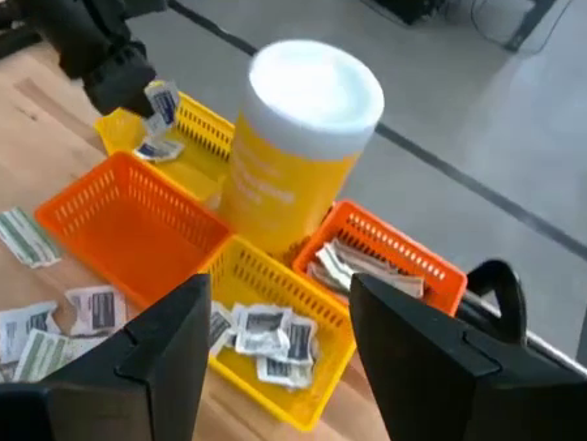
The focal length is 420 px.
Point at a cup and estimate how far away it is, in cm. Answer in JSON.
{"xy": [298, 137], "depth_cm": 29.2}
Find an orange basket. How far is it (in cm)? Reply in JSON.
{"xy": [128, 223], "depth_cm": 45.9}
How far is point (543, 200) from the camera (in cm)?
190.0
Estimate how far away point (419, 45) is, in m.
2.45
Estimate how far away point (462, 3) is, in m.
2.69
